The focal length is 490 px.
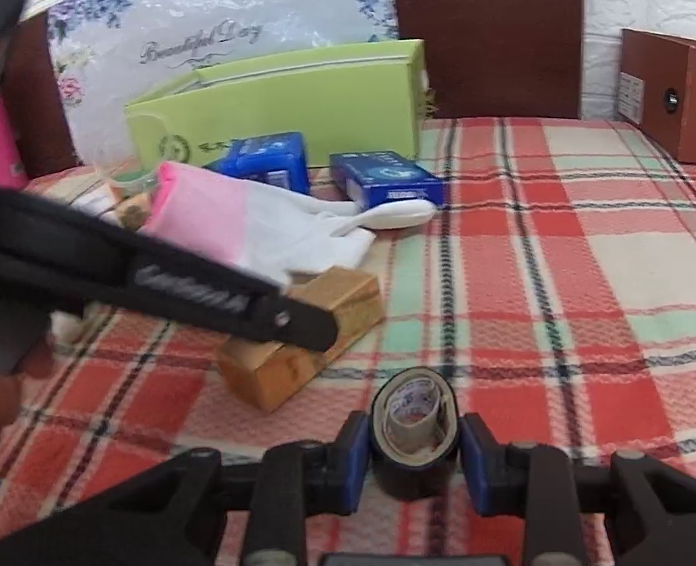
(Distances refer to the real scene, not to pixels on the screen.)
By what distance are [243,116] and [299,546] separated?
0.398m

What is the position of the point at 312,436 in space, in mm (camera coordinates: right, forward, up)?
(-15, 184, -60)

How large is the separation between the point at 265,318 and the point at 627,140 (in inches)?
16.46

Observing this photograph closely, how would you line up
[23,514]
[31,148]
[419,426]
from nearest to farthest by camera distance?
[419,426] → [23,514] → [31,148]

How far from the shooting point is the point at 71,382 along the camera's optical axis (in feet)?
0.753

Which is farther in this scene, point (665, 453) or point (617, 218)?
point (617, 218)

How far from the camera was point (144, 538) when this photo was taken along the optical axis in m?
0.059

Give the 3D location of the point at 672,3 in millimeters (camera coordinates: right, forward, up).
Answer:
(365, 408, 341)

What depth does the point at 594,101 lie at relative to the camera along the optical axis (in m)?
0.499

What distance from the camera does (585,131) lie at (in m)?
0.426

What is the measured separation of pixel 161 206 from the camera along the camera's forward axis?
24.2cm

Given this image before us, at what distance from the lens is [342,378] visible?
21.0 cm

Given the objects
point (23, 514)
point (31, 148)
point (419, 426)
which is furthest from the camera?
point (31, 148)

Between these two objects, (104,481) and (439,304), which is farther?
(439,304)

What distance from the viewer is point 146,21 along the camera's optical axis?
20.17 inches

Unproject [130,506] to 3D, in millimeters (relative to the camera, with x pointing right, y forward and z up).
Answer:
(-40, 74, -38)

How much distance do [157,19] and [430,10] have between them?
0.332 meters

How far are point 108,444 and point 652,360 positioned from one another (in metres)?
0.249

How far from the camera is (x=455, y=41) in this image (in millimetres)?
478

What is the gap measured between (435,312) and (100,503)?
0.194 meters

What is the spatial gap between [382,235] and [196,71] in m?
0.385

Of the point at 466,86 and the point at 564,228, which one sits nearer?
the point at 564,228

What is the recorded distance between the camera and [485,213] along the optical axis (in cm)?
32.0
